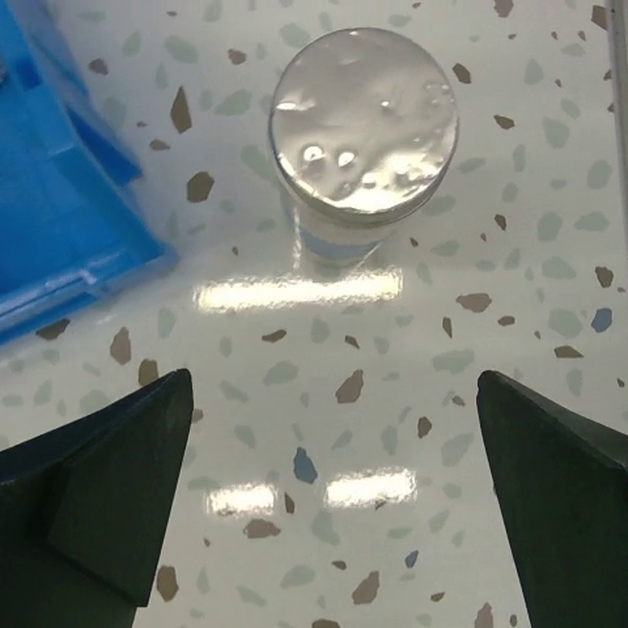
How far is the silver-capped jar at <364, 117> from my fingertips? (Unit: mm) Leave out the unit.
79

